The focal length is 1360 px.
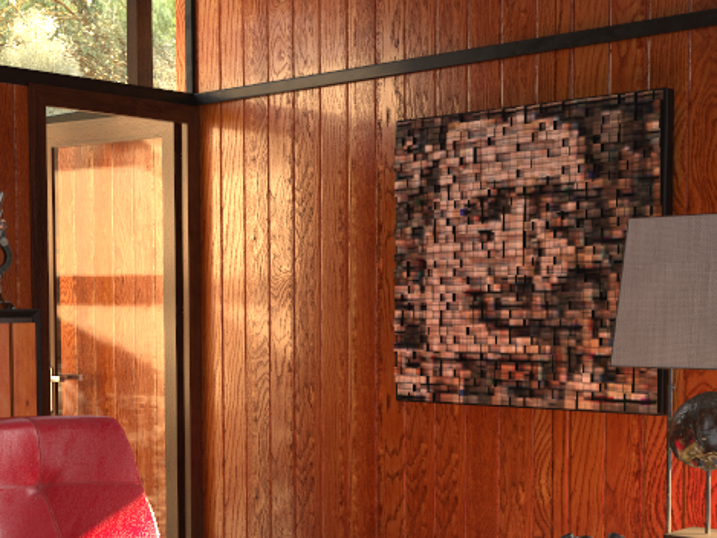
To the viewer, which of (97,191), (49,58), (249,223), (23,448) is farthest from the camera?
(97,191)

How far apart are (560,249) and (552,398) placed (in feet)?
1.37

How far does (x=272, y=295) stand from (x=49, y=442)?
170cm

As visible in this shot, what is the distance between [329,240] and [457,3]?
87 centimetres

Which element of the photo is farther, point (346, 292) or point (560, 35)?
point (346, 292)

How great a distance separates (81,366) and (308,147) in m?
1.31

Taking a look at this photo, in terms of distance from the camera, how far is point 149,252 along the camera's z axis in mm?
4987

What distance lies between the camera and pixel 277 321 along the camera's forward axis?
4.66 metres

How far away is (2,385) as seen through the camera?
387 cm

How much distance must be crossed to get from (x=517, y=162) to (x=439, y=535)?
117 centimetres

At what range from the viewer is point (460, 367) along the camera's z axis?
4076mm

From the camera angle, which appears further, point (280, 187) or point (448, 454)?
point (280, 187)

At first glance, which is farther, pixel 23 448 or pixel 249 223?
pixel 249 223

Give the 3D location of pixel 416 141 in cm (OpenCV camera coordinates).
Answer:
(18, -39, 422)

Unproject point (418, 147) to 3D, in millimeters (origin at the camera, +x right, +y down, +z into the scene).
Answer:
(179, -367, 4199)

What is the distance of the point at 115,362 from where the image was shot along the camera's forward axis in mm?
5058

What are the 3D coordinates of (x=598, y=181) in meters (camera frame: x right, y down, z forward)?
(0.65, -0.24, 3.80)

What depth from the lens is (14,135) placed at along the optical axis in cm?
432

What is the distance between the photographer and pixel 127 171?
5.04 meters

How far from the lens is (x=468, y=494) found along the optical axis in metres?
4.13

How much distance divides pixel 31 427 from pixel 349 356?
5.17ft

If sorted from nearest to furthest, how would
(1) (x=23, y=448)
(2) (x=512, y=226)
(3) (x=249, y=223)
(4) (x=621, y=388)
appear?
(1) (x=23, y=448) < (4) (x=621, y=388) < (2) (x=512, y=226) < (3) (x=249, y=223)

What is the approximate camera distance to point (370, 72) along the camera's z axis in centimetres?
439
